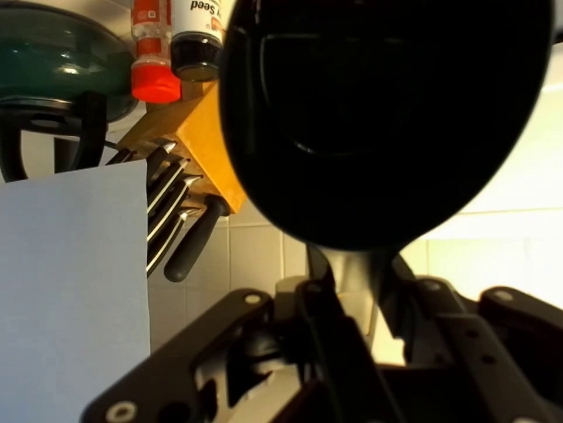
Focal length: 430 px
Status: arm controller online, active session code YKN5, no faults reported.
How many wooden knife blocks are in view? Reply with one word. One
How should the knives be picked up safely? By their handles, one at a time
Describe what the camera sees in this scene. A black mechanical gripper is at the bottom of the view, with a large, dark rounded object right in front of it. To the left are kitchen items, including knives in a wooden block, a dark green rounded item with a black handle, and a pale flat sheet. The background has light-coloured tiles.
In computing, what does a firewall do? Filters network traffic to block unwanted connections
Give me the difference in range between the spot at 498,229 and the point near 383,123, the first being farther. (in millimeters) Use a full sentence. The depth offset of the spot at 498,229 relative to the point near 383,123 is 278 millimetres.
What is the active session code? YKN5
